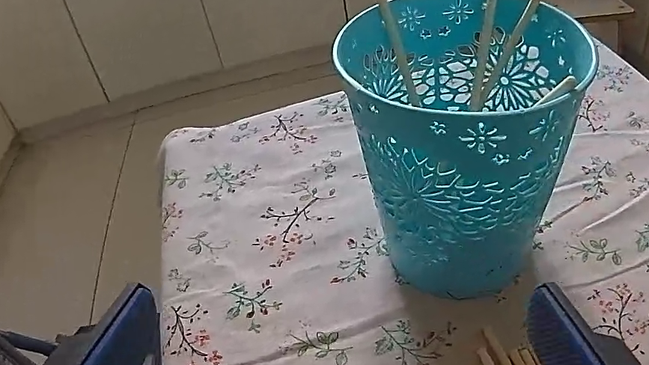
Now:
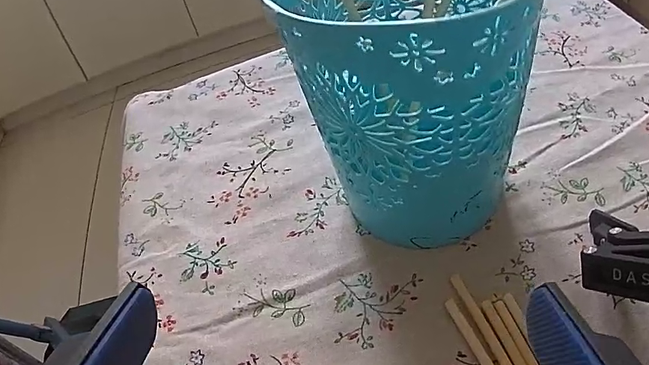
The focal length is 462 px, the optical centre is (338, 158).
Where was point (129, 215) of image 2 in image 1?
[173, 251]
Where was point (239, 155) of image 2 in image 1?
[282, 200]
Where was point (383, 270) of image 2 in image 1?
[420, 317]
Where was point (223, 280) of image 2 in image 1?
[269, 320]
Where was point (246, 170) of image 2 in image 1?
[290, 215]
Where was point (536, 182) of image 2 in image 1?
[560, 242]
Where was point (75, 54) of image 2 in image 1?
[98, 74]
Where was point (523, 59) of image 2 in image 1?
[565, 140]
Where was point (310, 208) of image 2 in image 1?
[352, 256]
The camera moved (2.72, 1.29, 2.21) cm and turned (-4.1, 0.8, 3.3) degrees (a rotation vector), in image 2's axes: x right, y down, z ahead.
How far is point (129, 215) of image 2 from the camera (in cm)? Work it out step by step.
Same point in image 1: (173, 251)
Lens distortion: too large to triangulate
Depth by eye ≈ 32.2 cm
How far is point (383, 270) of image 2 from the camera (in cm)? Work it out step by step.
Same point in image 1: (420, 317)
Lens distortion: too large to triangulate
Depth by eye ≈ 26.5 cm
